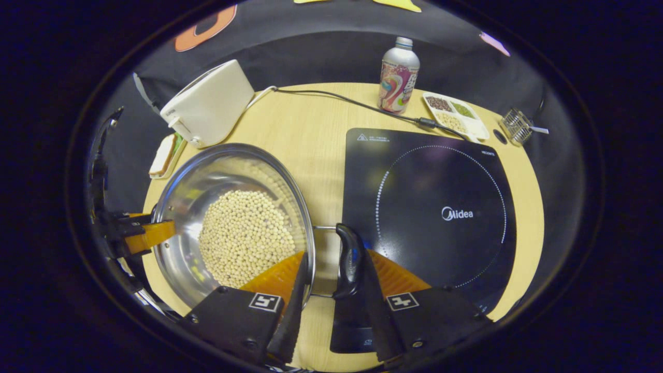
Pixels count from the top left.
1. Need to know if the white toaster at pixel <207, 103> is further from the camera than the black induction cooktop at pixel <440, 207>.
Yes
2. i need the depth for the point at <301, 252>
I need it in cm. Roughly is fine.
14 centimetres
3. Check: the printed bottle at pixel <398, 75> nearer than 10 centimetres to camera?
No
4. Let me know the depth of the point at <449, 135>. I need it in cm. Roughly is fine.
26 centimetres
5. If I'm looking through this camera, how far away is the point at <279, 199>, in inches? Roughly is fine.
8 inches
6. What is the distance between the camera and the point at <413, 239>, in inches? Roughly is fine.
6 inches
